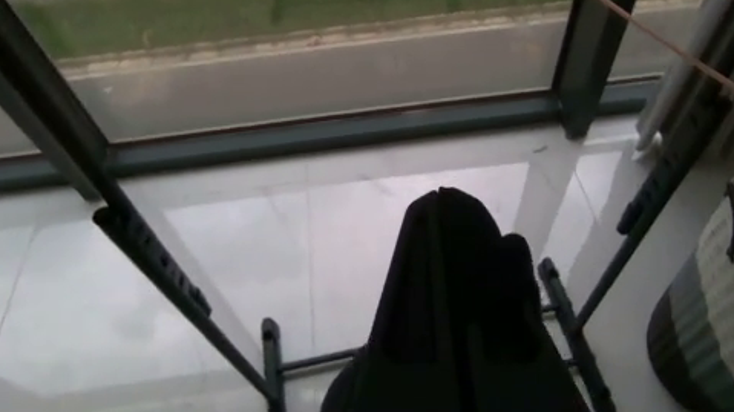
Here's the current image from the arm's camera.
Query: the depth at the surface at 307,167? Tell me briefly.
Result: It's about 4.9 ft away.
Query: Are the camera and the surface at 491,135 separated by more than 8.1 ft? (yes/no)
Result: No
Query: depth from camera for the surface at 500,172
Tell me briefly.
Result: The depth is 4.7 ft.
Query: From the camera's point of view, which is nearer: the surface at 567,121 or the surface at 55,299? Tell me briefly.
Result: Going with the surface at 55,299.
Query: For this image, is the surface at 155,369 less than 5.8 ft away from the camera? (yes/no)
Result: Yes
